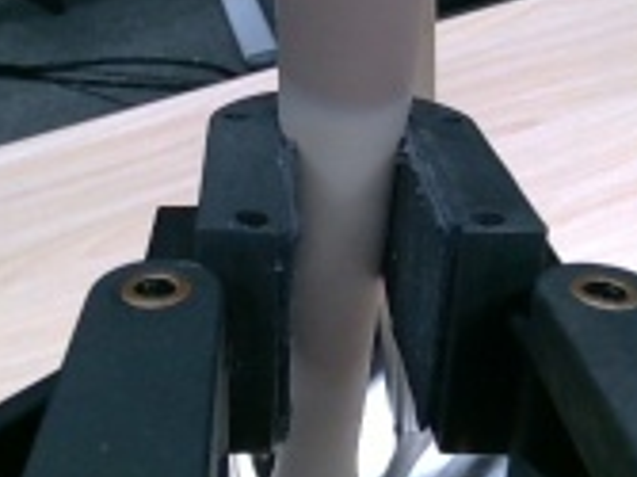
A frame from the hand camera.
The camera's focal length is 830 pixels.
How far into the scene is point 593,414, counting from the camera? 6.6 cm
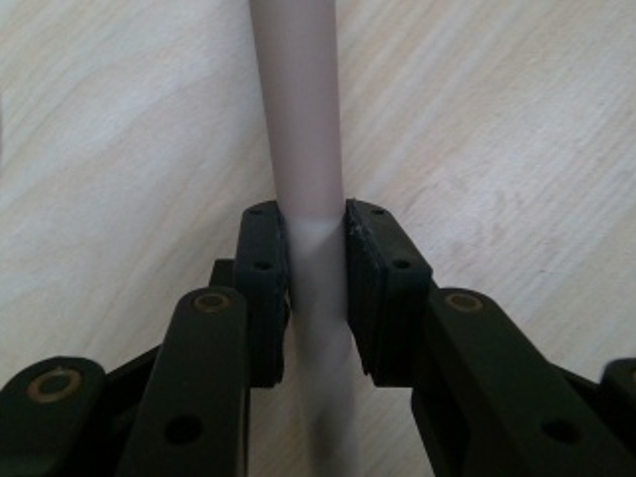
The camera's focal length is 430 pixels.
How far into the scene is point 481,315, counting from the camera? 7.3 cm
